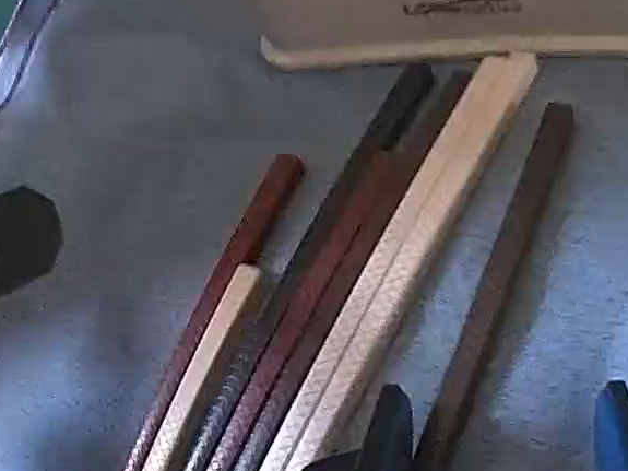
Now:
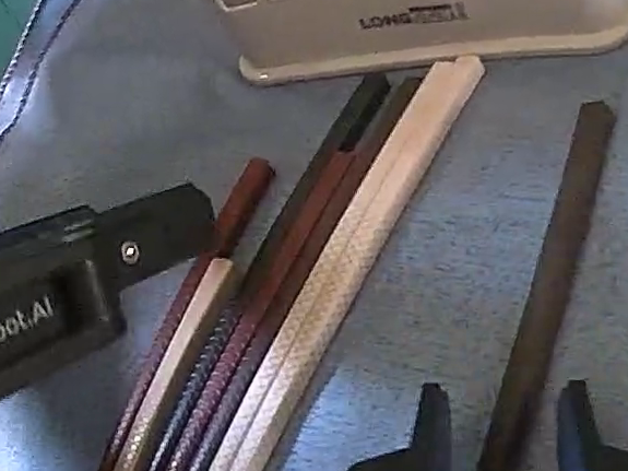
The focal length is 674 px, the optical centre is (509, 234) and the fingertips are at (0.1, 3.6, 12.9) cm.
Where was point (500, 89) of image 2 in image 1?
[556, 90]
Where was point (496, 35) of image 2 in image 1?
[553, 32]
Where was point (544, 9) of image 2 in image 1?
[608, 7]
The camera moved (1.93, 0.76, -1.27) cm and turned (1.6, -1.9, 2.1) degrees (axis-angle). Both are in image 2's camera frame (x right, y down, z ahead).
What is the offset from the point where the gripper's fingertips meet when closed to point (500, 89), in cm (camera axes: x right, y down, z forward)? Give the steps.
In image 1: (556, 90)
Lens distortion: small
With the camera's turn undone = (556, 90) rotated by (-1.6, 1.9, -2.1) degrees = (573, 107)
Parallax in x = 573 - 500 = 73 px
Pixels from centre = 573 - 509 = 64 px
Depth = (focal length * move right - pixels from centre * move ahead) / parallax = (674 * 1.93 - 64 * (-1.27)) / 73 = (1300.82 - (-81.28)) / 73 = 1382.1 / 73 = 18.9 cm
Right of the camera = (x - centre x) * depth / focal length = (500 - 509) * 18.9 / 674 = -0.3 cm
Down from the camera = (y - centre y) * depth / focal length = (89 - 234) * 18.9 / 674 = -4.1 cm
From the fingertips = (right, down, depth) - fingertips = (-0.3, -4.1, 18.9) - (0.1, 3.6, 12.9) = (-0.4, -7.7, 6.0) cm
Between the fingers? no
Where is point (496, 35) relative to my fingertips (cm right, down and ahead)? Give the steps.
In image 1: (553, 32)
Lens distortion: small
With the camera's turn undone = (553, 32) rotated by (-1.6, 1.9, -2.1) degrees = (568, 50)
Parallax in x = 568 - 496 = 72 px
Pixels from centre = 568 - 509 = 59 px
Depth = (focal length * move right - pixels from centre * move ahead) / parallax = (674 * 1.93 - 59 * (-1.27)) / 72 = (1300.82 - (-74.93)) / 72 = 1375.75 / 72 = 19.1 cm
Right of the camera ≈ -0.4 cm
Down from the camera ≈ -5.8 cm
From the fingertips = (right, down, depth) - fingertips = (-0.4, -5.8, 19.1) - (0.1, 3.6, 12.9) = (-0.5, -9.4, 6.2) cm
Between the fingers? no
